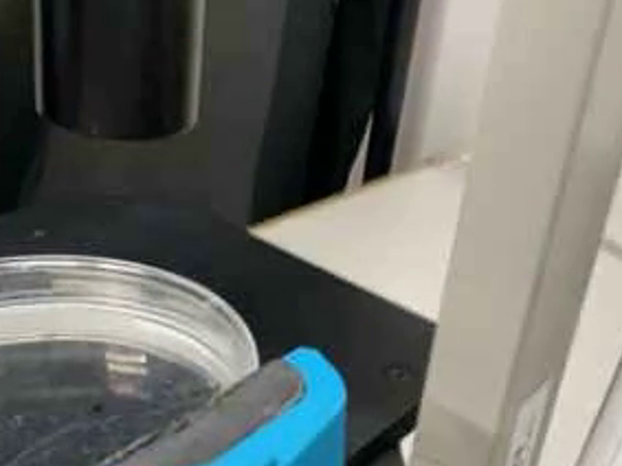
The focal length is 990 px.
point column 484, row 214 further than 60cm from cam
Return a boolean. False
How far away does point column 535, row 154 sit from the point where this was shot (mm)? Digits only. 213
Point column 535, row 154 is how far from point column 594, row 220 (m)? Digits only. 0.038
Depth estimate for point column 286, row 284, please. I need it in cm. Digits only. 39.7
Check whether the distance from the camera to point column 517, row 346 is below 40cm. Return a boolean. True
